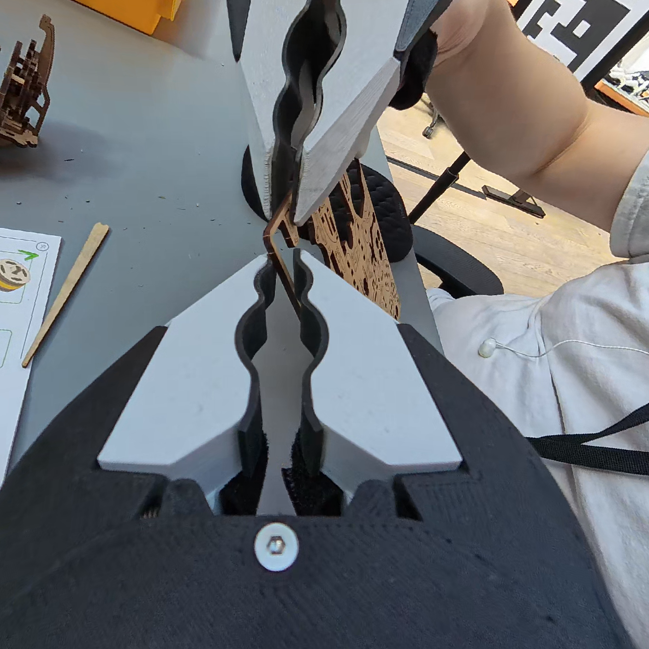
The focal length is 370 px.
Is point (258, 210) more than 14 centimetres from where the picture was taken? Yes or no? yes
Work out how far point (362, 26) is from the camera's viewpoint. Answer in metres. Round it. The camera is separated from point (362, 26) by 0.12 metres.
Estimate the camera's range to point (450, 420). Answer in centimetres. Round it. Point (450, 420) lies at roughly 8 centimetres from the camera.
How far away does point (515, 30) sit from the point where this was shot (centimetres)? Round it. The camera is separated from point (515, 30) by 25 centimetres.
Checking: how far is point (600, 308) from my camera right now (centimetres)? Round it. In camera coordinates, point (600, 308) has a depth of 36 centimetres.
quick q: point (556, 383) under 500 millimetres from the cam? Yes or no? yes
